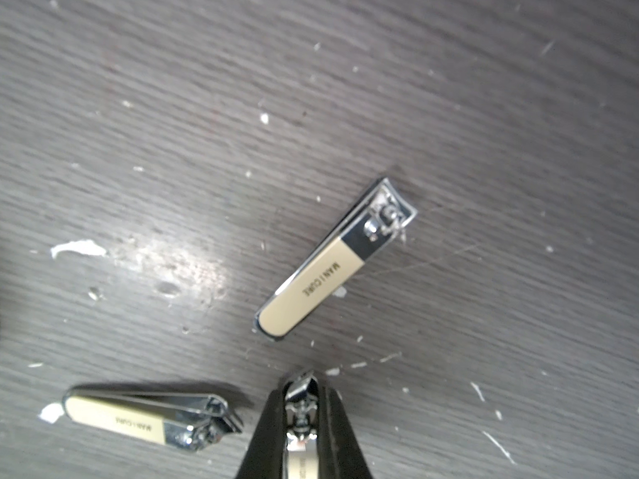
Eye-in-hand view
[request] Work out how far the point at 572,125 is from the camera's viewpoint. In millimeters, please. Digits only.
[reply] 76
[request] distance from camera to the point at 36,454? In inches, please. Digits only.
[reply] 3.8
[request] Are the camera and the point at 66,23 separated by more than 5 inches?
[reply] no
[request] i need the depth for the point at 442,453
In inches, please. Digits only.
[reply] 4.1
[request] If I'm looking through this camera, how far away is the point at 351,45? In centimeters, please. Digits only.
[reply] 6.9
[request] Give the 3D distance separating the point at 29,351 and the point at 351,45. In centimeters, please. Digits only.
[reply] 12.9
